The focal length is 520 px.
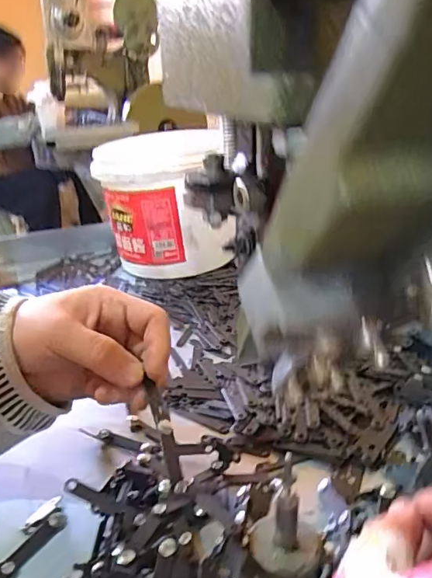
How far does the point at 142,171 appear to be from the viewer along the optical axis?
0.596 m

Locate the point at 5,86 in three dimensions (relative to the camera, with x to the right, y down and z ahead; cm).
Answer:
(-95.9, -91.6, 237.9)

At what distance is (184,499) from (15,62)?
2.523 meters

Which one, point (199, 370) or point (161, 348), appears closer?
point (161, 348)

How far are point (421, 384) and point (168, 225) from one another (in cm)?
34.9

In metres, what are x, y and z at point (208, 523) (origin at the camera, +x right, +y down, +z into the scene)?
(-0.005, 0.140, 0.304)

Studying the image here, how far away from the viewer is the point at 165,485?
0.315 meters

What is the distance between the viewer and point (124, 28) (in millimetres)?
2325

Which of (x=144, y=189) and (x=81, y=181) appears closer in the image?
(x=144, y=189)

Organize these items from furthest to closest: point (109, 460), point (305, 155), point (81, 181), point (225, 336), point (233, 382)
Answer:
1. point (81, 181)
2. point (225, 336)
3. point (233, 382)
4. point (109, 460)
5. point (305, 155)

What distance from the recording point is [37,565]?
28.8cm

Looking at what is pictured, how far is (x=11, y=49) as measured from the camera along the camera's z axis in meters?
2.399

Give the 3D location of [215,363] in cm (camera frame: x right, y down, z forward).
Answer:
(-0.1, 6.8, 46.8)

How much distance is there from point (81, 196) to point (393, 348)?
2.434 m

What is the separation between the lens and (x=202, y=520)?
12.02 inches

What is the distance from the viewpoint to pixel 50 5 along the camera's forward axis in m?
2.258

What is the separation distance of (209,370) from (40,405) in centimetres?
17.1

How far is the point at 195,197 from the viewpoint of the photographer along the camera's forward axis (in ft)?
0.719

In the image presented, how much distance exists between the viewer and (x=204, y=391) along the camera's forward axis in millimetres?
426

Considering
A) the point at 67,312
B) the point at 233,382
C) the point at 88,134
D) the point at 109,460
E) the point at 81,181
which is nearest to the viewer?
the point at 67,312

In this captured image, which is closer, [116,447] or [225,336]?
[116,447]

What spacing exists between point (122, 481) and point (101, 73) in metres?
2.470

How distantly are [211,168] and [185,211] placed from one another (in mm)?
413
